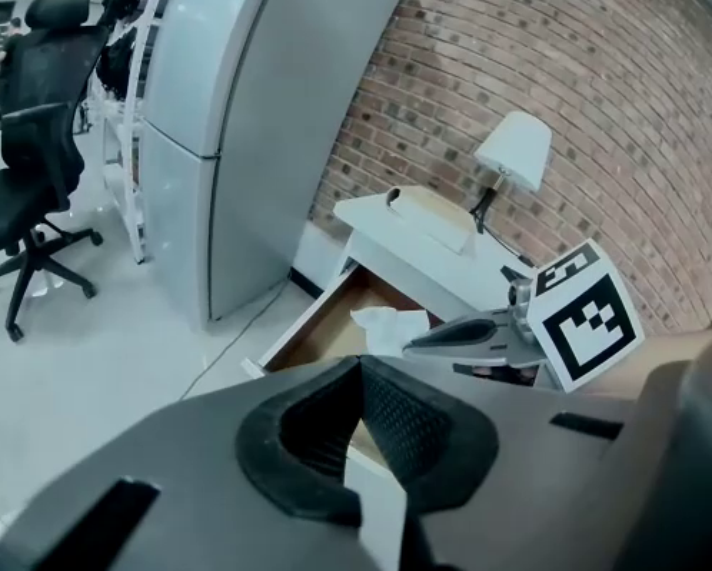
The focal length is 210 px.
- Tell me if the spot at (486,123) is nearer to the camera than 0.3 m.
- No
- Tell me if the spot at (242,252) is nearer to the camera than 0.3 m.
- No
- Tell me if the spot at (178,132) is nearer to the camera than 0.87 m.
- Yes
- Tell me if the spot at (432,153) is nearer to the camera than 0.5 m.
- No
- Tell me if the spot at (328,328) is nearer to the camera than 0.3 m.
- No
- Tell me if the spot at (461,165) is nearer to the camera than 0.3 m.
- No
